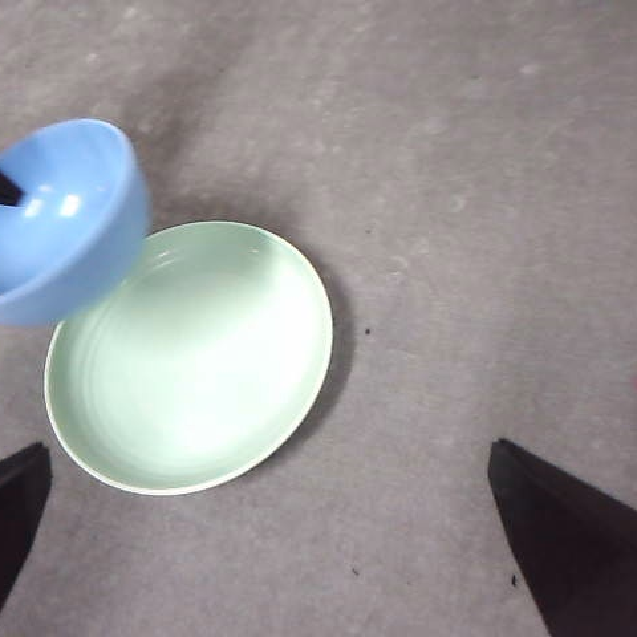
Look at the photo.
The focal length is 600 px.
Q: Suppose you drive the end effector forward by 10 centimeters. Would you still come up short of the blue bowl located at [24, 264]?
A: Yes.
Q: In the photo, does the blue bowl appear to the left of the hand?
A: Yes.
Q: How far forward along the approach axis does the green plate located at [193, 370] sit relative to the gripper's fingertips (centimetres)? A rough figure will do.
A: 26
Q: The green plate sideways from the fingers: how far (centimetres)? A rough figure will do. Positive means right.
A: -5
